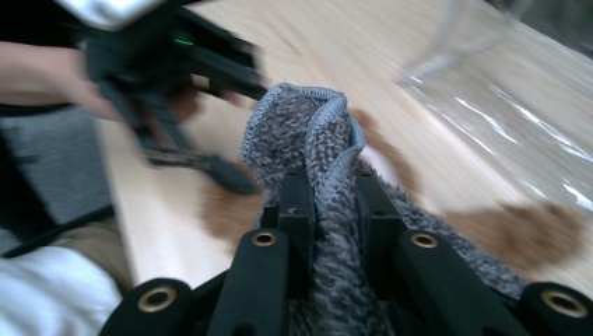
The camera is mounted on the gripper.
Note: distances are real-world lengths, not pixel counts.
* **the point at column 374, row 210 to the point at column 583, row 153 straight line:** 0.368 meters.
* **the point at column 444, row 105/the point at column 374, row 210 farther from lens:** The point at column 444, row 105.
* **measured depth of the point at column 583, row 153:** 0.313 meters.
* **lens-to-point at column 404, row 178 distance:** 0.299 meters.
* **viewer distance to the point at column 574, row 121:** 0.340 meters.
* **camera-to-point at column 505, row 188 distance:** 0.291 meters.
